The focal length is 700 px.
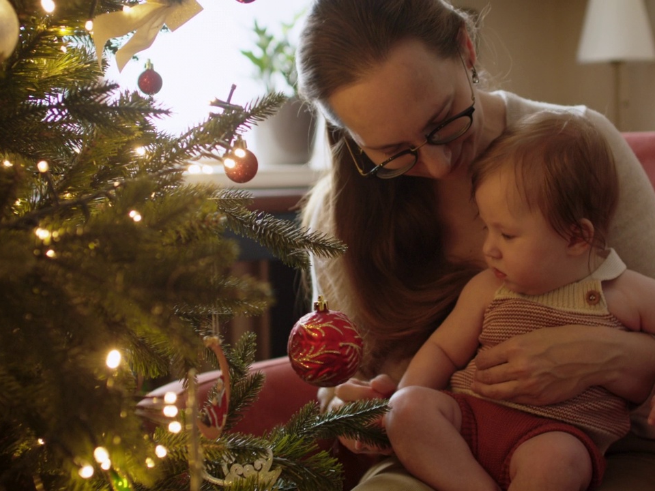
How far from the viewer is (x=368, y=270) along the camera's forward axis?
4.14 ft

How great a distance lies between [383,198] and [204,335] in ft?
2.03

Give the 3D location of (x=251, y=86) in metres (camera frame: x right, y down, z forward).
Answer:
(-0.25, -0.53, 2.33)

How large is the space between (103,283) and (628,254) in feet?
3.07

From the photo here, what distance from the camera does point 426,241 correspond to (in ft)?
4.21

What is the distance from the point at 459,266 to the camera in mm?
1232

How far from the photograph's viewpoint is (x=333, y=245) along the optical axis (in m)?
0.73

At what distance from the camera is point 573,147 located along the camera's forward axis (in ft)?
3.16

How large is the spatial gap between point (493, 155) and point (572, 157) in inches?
4.2

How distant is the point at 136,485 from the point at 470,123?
0.67 metres

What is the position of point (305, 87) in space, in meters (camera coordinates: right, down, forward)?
(-0.04, -0.25, 1.10)

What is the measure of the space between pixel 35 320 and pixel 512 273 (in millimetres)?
671

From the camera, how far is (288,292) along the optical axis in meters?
2.32

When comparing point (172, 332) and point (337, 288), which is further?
point (337, 288)

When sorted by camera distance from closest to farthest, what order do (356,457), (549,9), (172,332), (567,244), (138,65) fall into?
(172,332) → (567,244) → (356,457) → (138,65) → (549,9)

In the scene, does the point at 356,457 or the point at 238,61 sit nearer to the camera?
the point at 356,457

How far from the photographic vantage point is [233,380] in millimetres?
813

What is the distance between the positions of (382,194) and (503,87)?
6.02 feet

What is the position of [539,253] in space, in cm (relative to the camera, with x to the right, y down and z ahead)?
(29, 1, 96)

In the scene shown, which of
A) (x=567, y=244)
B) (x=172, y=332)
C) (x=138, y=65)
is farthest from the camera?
(x=138, y=65)

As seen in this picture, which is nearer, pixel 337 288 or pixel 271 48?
pixel 337 288

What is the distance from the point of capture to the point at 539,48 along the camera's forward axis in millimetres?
2964

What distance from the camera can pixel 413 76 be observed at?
3.23ft
